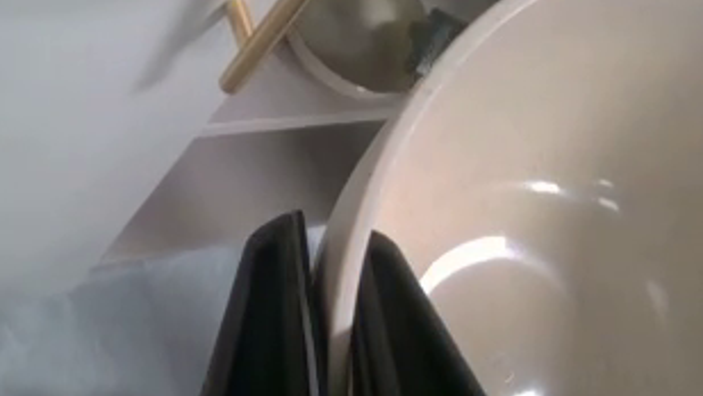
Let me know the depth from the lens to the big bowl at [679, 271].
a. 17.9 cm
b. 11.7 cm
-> a. 17.9 cm
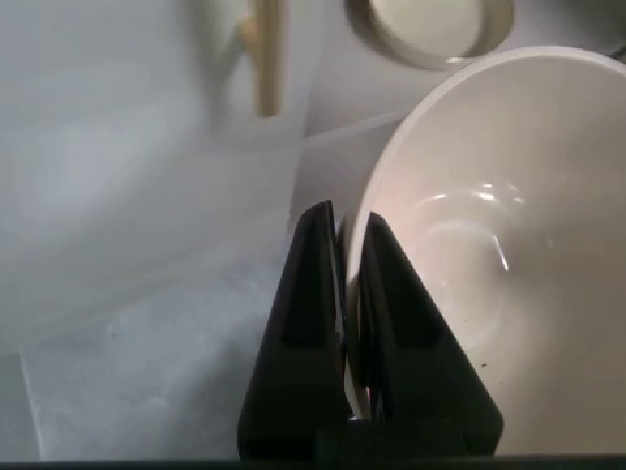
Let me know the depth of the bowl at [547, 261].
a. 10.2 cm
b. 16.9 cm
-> b. 16.9 cm
